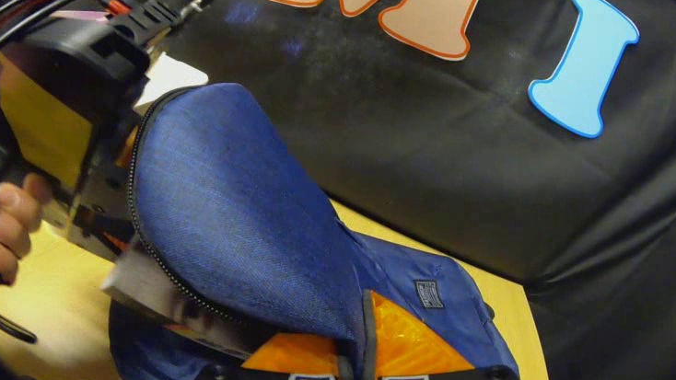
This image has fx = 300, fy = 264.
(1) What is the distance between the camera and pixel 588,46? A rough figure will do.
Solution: 280 mm
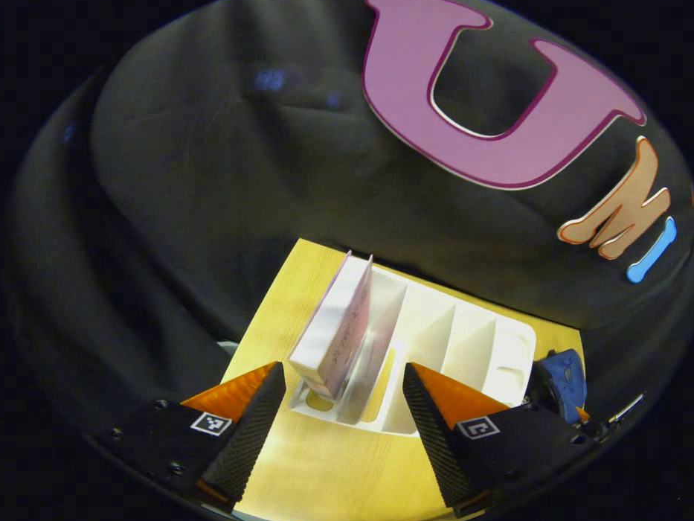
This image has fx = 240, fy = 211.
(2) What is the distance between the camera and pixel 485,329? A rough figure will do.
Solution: 345 mm
